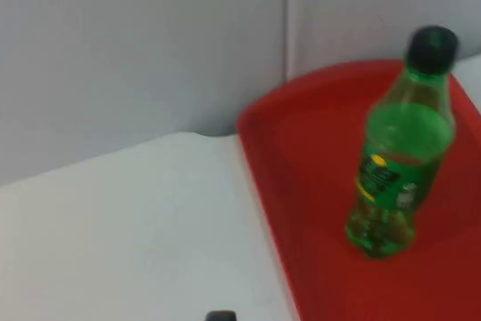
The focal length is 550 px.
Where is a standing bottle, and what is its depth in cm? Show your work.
Pixel: (397, 178)
Opposite edges: (365, 125), (443, 157)
Size in pixels = sqrt((443 - 365)^2 + (157 - 125)^2) = 84 px
Actual size ≈ 5.9 cm
Depth = focal length * actual size / size in pixels = 550 * 5.9 / 84 = 38.6 cm
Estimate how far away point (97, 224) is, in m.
0.555
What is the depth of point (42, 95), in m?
0.510
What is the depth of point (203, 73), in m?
0.564
